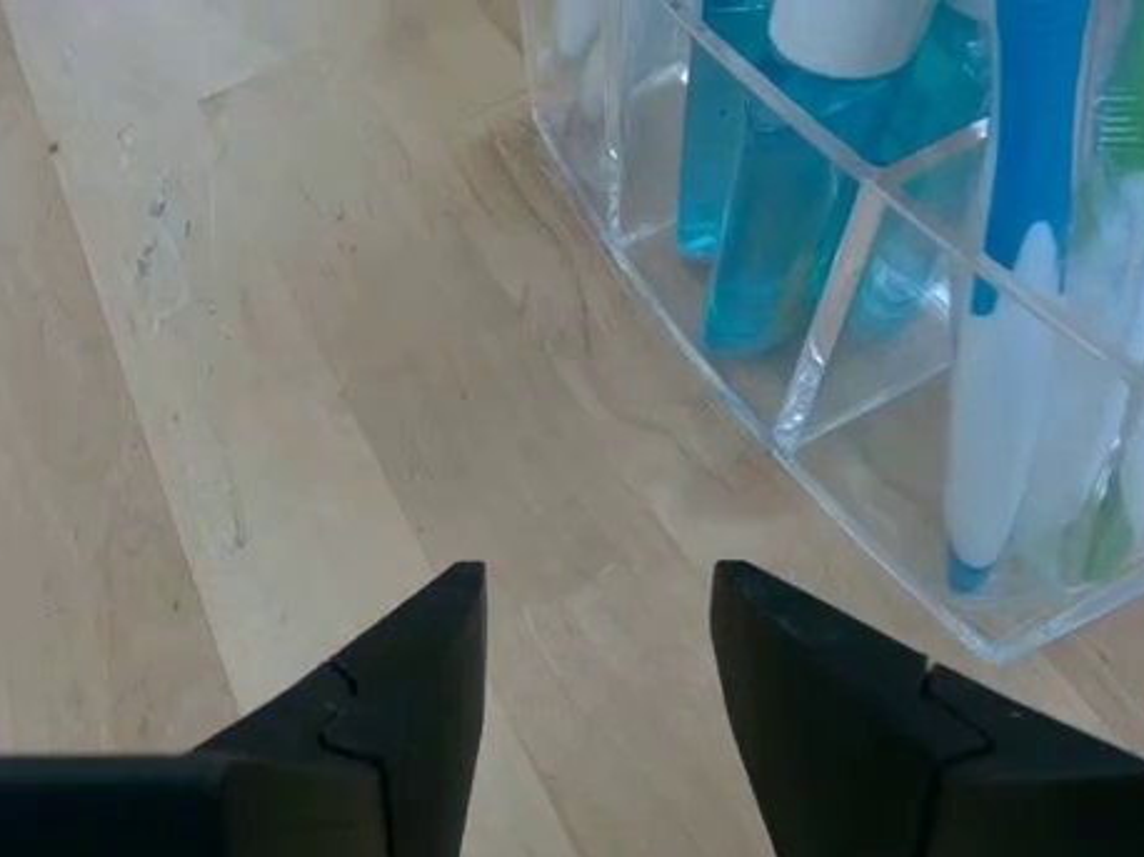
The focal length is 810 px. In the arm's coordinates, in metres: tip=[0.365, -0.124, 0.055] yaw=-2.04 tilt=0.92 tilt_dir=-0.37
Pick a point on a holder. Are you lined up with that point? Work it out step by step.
Holder: pixel (1117, 563)
Where the gripper would land, going straight down: (613, 697)
Error right in the image: about 0.096 m
Error up in the image: about 0.021 m
Image right, in the arm's axes = (cos(yaw), sin(yaw)) = (cos(-2.04), sin(-2.04)) = (-0.452, -0.892)
Image up, in the arm's axes = (-sin(yaw), cos(yaw)) = (0.892, -0.452)
Move = error right * image right + error up * image up = 0.096 * (-0.452, -0.892) + 0.021 * (0.892, -0.452) = (-0.025, -0.095) m
Goal = tip + move = (0.365, -0.124) + (-0.025, -0.095) = (0.340, -0.219) m
Length of the move = sqrt((-0.025)^2 + (-0.095)^2) = 0.098 m
Lined up (within 0.02 m)? 0.098 >= 0.02, so no
